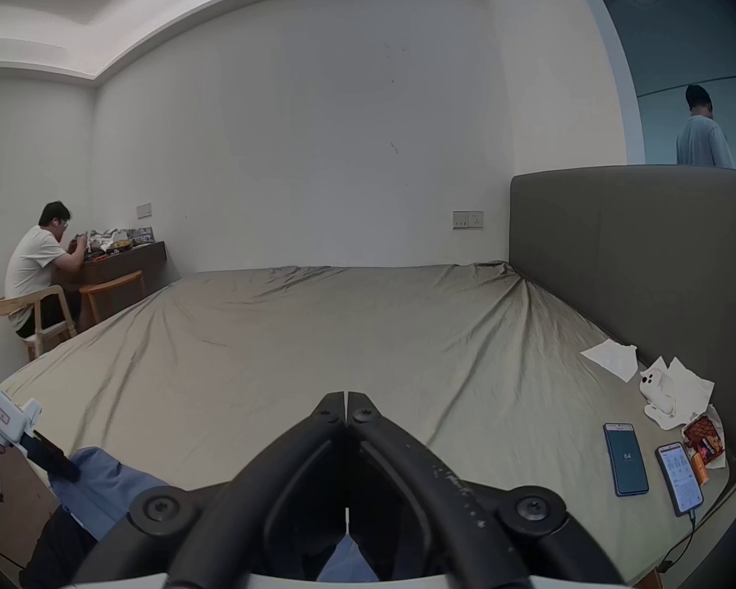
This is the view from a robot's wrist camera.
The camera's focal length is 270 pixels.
Question: Let me know the depth of the spot at <330, 295>. Use a full sentence.
Answer: In this image, the depth of the spot at <330, 295> is roughly 107.8 cm.

Question: Tell me how far into the scene the spot at <141, 289> sits, measured from the camera. Use a full sentence.
Answer: In this image, the depth of the spot at <141, 289> is roughly 125.8 cm.

Question: Estimate the camera's range to the spot at <184, 318>. Use a full sentence.
Answer: The spot at <184, 318> appears at a camera distance of 88.5 cm.

Question: Checking: how far is the spot at <321, 268> from my camera right now? Use a full sentence.
Answer: In camera coordinates, the spot at <321, 268> has a depth of 147.7 cm.

Question: The spot at <495, 166> — depth? Use a full sentence.
Answer: In this image, the depth of the spot at <495, 166> is roughly 126.2 cm.

Question: Distance of the spot at <488, 63> from the lens? Use a full sentence.
Answer: The spot at <488, 63> has a depth from the camera of 104.7 cm.

